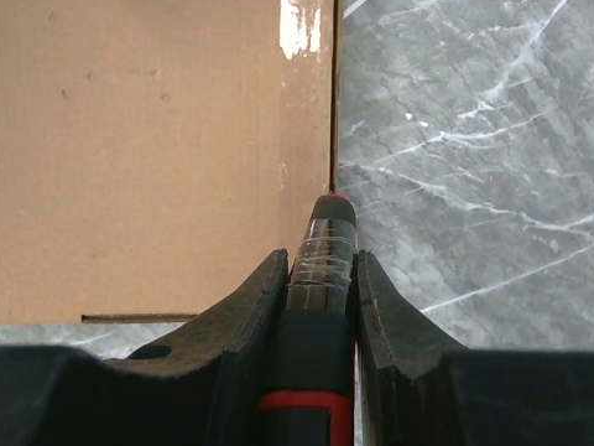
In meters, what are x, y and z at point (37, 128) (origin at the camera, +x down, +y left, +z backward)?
(-0.042, 0.114, -0.223)

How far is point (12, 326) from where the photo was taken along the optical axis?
1.038 feet

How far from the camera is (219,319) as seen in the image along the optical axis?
0.096m

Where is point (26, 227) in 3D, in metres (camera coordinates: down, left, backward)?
(0.002, 0.124, -0.234)

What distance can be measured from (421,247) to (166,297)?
0.158 m

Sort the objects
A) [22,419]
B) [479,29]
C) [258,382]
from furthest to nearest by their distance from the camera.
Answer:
[479,29] → [258,382] → [22,419]

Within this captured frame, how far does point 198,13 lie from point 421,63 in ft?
0.444

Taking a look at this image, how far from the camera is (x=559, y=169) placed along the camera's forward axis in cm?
29.7

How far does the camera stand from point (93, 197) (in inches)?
9.11

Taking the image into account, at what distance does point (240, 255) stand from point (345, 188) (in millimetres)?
89

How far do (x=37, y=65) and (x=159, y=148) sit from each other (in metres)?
0.061

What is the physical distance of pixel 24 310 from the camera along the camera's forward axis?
0.244m

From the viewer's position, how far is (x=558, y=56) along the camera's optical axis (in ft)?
0.919

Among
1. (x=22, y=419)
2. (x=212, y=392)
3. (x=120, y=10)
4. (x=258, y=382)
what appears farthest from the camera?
(x=120, y=10)

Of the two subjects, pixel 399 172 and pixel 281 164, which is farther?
pixel 399 172

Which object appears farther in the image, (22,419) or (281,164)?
(281,164)

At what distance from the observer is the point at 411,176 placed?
0.297 metres

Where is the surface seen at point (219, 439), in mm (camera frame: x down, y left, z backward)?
(28, 10, -65)

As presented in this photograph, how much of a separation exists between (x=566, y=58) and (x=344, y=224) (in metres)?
0.219

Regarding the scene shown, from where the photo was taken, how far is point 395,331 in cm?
8.7

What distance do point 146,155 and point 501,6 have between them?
21.8cm

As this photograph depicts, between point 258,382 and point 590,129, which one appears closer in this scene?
point 258,382

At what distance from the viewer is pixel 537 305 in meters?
0.320
